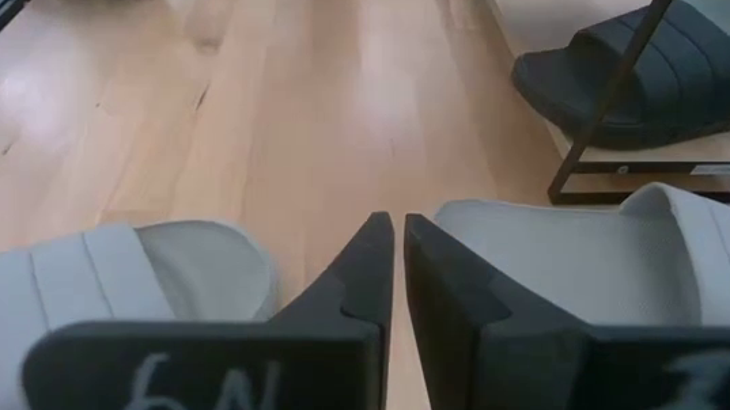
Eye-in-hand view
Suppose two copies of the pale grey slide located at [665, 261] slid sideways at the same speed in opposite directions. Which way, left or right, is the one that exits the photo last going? left
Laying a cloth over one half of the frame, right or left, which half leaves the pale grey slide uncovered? left
